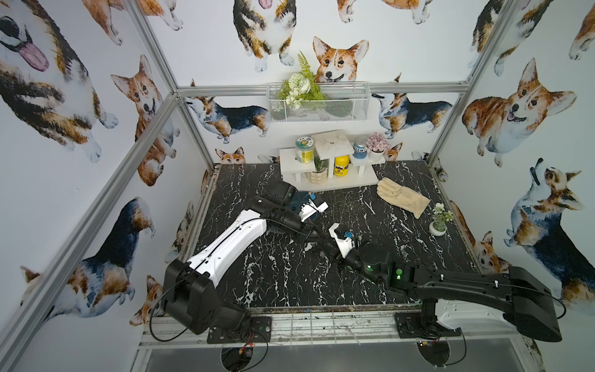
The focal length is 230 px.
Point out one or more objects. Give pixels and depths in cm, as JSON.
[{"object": "white tiered display shelf", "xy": [332, 165], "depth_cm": 109.8}, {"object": "beige work glove", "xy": [409, 200], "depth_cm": 108.4}, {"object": "woven pot green plant", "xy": [319, 176], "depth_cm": 108.1}, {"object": "yellow can", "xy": [342, 163], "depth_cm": 109.5}, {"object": "pink flower pot", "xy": [376, 146], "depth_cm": 94.6}]
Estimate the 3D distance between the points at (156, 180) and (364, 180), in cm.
87.8
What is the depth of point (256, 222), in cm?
54.0
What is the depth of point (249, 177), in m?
1.189
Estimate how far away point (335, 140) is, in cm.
101.1
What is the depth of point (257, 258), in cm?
91.3
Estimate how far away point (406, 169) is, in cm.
121.7
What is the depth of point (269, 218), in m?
0.564
